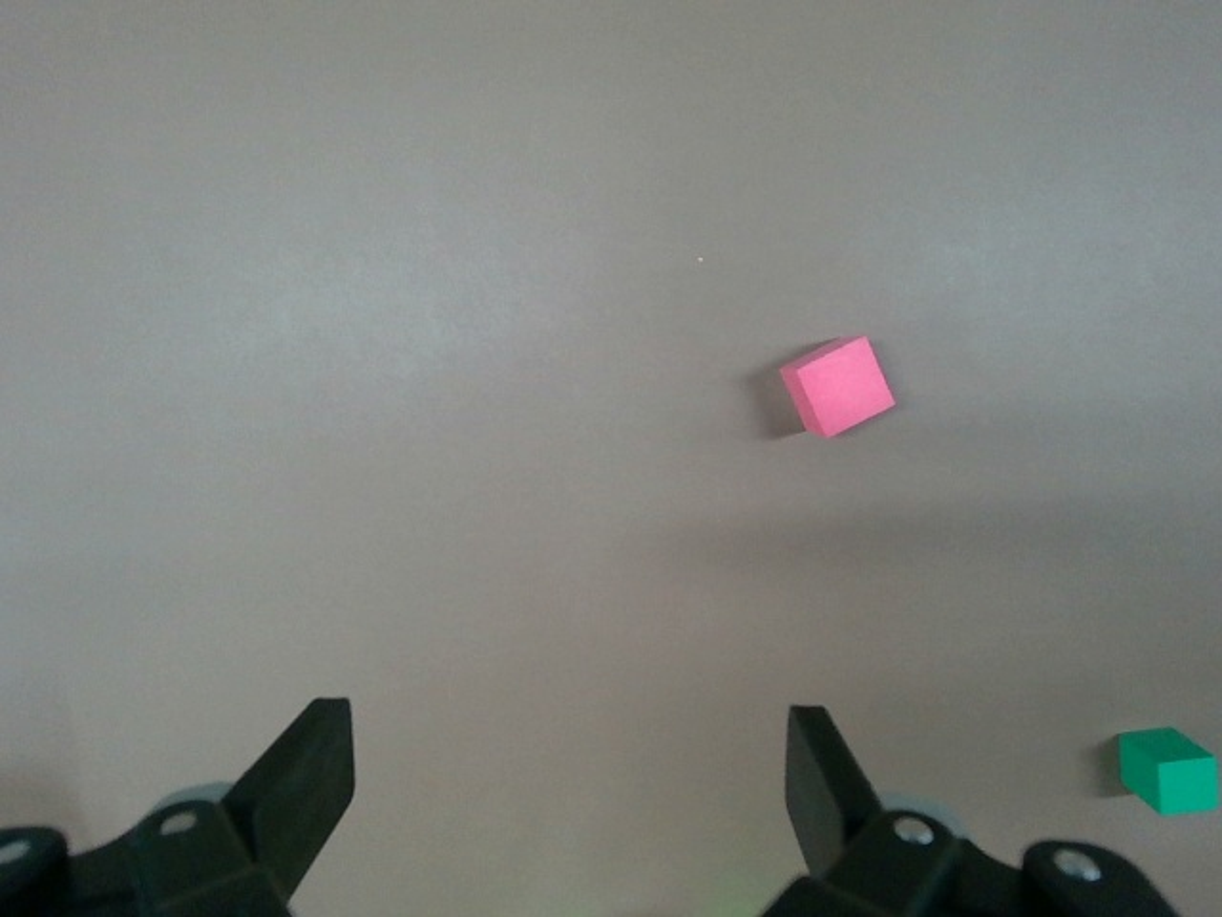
How wide do my fingers need to spread to hold the pink cube near x=837, y=383, in millimeters? Reply in plain English.
=> Edge to edge, the pink cube near x=837, y=383 spans 69 mm.
